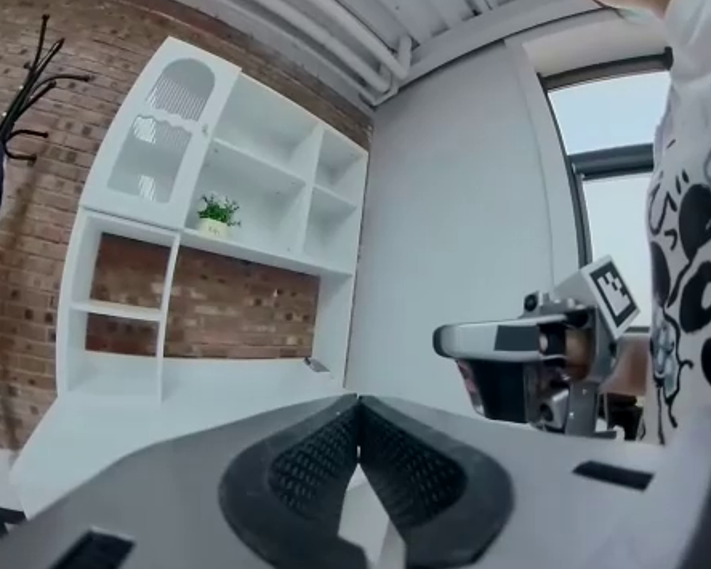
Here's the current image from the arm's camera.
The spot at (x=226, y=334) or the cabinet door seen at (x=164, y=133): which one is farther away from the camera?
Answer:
spot at (x=226, y=334)
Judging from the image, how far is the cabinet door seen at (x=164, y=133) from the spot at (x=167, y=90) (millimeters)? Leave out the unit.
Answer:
166
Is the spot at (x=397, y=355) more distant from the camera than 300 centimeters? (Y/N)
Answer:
N
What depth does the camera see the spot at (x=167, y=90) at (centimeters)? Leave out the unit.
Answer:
51.7
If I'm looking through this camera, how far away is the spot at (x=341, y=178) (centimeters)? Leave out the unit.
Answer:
124.0
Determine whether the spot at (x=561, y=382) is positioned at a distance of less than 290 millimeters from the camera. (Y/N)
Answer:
Y
